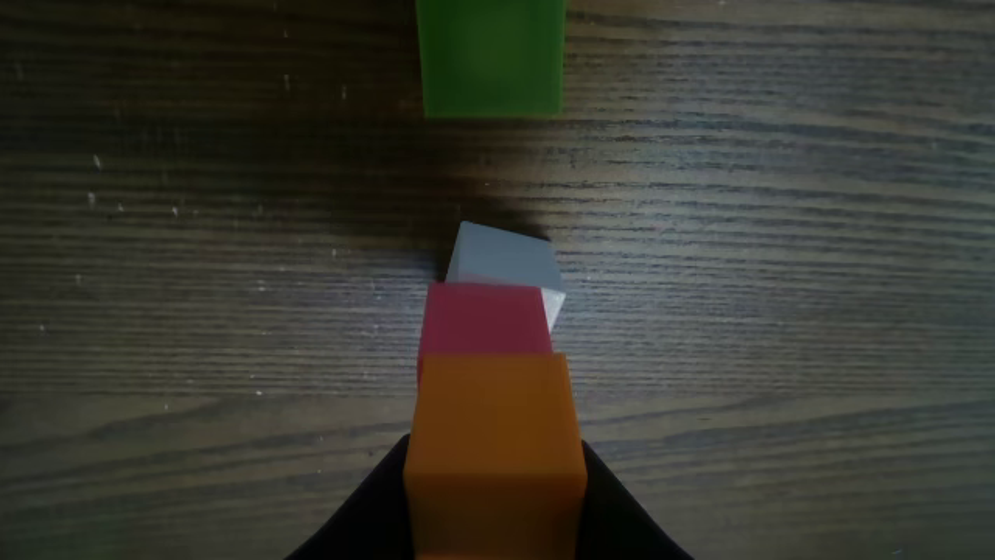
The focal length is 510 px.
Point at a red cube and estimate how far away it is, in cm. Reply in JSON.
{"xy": [487, 324], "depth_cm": 10.1}
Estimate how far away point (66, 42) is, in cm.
11.1
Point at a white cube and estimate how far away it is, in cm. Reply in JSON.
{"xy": [506, 257], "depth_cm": 12.4}
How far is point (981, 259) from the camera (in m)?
0.144
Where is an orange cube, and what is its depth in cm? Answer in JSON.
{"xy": [496, 434], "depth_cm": 7.6}
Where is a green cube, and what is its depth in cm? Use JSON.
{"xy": [492, 55], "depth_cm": 8.8}
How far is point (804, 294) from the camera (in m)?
0.150
